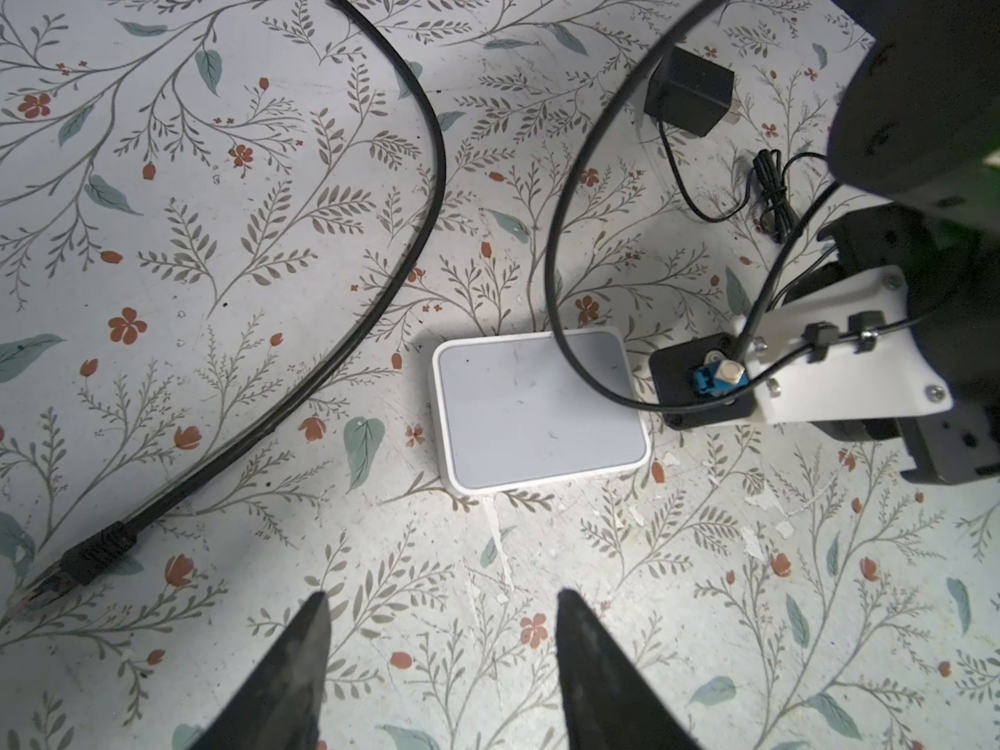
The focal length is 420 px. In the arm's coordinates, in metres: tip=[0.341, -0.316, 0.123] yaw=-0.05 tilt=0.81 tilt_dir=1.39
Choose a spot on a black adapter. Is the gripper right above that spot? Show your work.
Black adapter: at (689, 92)
Spot straight below the gripper: (404, 574)
Gap right in the image ≈ 0.180 m
Gap up in the image ≈ 0.274 m
Image right, in the arm's axes = (cos(yaw), sin(yaw)) = (cos(-0.05), sin(-0.05)) = (0.999, -0.050)
Image up, in the arm's axes = (-sin(yaw), cos(yaw)) = (0.050, 0.999)
Move = gap right × image right + gap up × image up = 0.180 × (0.999, -0.050) + 0.274 × (0.050, 0.999) = (0.194, 0.265) m
New position = tip + move = (0.341, -0.316) + (0.194, 0.265) = (0.535, -0.051) m
Length of the move = √(0.194² + 0.265²) = 0.328 m
Lined up (within 0.02 m)? 0.328 ≥ 0.02, so no
